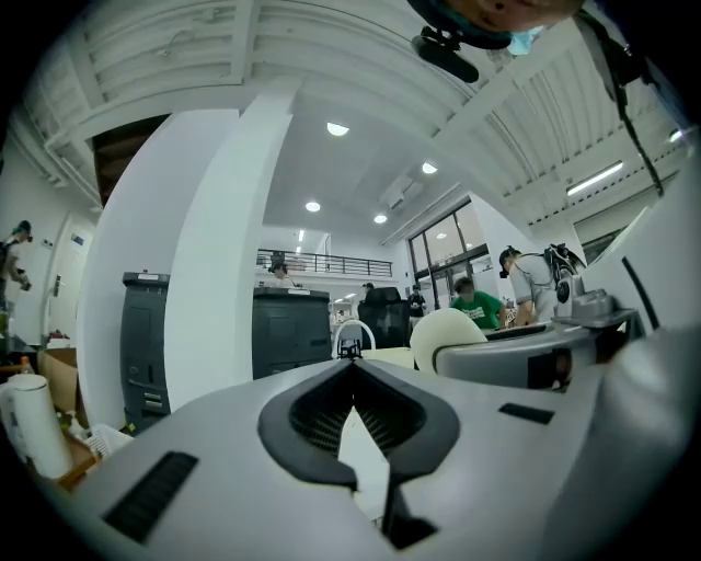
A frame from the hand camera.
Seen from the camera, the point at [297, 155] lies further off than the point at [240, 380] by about 3.26 m.
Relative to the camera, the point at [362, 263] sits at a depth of 6.63 m.
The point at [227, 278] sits 0.37 m from the camera.
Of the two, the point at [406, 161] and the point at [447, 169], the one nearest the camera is the point at [447, 169].
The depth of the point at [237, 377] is 0.33 m.
